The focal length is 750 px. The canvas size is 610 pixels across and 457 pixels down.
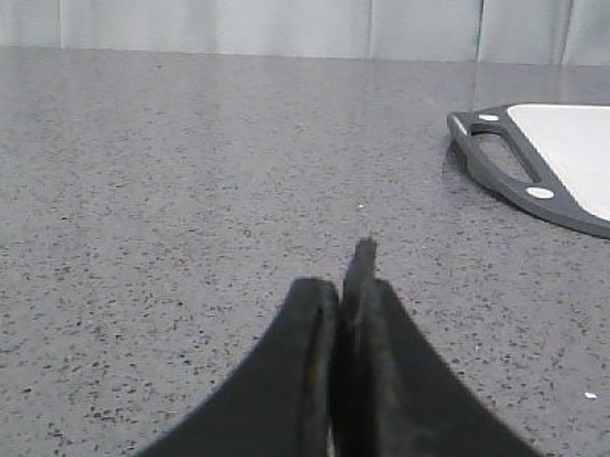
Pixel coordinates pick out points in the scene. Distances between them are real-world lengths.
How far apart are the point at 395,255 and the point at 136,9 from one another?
0.501 m

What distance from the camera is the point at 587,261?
365mm

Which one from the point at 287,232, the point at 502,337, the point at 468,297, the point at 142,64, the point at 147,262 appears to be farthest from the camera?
the point at 142,64

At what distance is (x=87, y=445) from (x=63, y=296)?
9.7 centimetres

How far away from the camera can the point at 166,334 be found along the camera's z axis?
305 mm

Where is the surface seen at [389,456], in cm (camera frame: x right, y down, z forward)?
(0.8, 2.2, 7.4)

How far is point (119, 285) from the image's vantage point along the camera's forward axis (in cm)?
33.9

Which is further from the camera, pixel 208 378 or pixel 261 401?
pixel 208 378

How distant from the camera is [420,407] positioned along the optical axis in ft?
0.266

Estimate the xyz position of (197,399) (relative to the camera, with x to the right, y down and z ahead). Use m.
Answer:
(-0.037, 0.059, 0.268)

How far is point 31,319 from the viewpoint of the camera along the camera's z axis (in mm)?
314

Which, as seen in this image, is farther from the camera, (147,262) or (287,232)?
(287,232)

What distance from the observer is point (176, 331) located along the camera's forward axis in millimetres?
306

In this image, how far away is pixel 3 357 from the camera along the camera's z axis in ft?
0.954

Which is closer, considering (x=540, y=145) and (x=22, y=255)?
(x=22, y=255)

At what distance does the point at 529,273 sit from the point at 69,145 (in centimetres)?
31.1

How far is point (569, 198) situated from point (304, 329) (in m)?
0.352

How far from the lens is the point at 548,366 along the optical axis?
287 millimetres

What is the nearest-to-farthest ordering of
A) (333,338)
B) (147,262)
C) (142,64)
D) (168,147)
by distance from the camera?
(333,338)
(147,262)
(168,147)
(142,64)

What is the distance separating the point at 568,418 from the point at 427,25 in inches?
22.44

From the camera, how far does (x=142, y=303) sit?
12.78 inches

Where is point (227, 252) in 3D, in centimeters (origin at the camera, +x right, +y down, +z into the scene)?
(-3.7, 1.1, 36.8)

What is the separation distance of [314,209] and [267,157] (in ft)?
0.287
